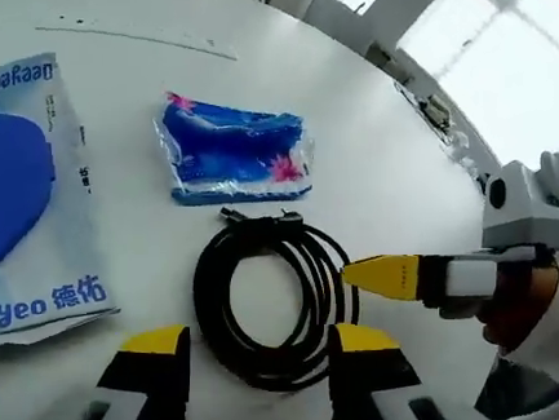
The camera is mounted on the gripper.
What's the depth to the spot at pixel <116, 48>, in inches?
9 inches
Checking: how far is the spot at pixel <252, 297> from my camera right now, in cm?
17 centimetres
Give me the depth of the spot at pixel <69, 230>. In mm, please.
114 millimetres
